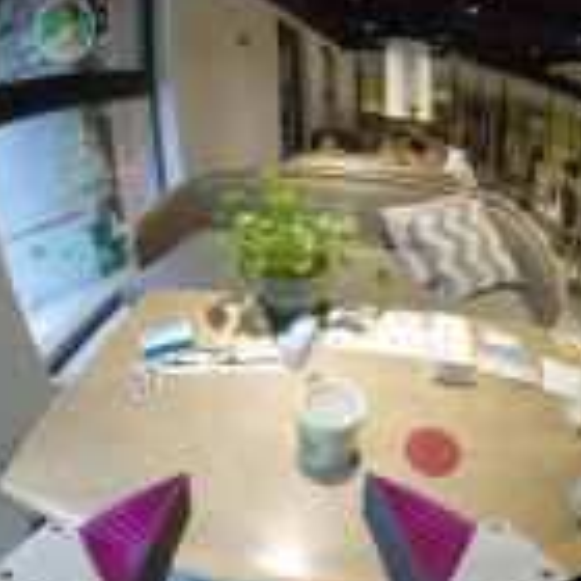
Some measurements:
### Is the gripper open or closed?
The gripper is open.

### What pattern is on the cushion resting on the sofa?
Grey and white zigzags

### What depth would a depth sensor at the camera report for the leafy green potted plant at (284, 246) in cm? Tell me briefly.
Looks like 67.4 cm.

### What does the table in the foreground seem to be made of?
Light wood

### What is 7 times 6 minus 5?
37

